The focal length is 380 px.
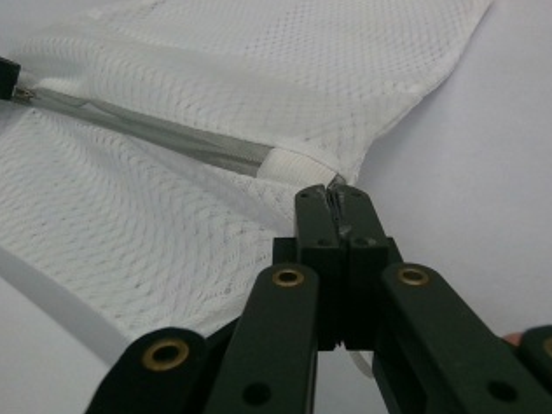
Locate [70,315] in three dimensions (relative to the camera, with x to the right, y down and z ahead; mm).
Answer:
(-88, 47, 170)

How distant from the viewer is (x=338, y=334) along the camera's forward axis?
0.08 meters

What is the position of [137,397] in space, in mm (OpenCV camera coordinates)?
(-18, 25, 51)

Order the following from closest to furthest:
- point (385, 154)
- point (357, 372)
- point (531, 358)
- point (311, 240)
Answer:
point (531, 358)
point (311, 240)
point (357, 372)
point (385, 154)

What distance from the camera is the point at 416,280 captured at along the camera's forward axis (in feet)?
0.24

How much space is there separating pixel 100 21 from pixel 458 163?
1.119 ft

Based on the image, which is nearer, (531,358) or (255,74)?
(531,358)

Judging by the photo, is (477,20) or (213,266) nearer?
(213,266)

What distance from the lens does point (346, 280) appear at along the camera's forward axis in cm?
7.9

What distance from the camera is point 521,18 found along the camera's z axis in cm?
26.8

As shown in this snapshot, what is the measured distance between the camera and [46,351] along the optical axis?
0.16 metres

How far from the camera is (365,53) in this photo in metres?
0.27

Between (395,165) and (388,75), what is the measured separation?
0.08 metres

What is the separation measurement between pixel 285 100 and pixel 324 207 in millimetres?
143

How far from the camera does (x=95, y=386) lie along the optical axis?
5.81 inches

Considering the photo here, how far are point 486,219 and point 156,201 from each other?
157mm

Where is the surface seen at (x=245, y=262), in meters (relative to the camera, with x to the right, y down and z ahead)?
(-0.012, 0.023, 0.158)

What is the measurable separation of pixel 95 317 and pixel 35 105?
0.17m

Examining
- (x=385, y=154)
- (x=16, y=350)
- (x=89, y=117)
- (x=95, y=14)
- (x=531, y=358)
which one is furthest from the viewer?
(x=95, y=14)

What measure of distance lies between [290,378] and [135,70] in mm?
218

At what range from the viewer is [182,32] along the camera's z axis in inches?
12.86

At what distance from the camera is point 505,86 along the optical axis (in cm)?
22.1

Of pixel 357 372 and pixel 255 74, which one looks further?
pixel 255 74
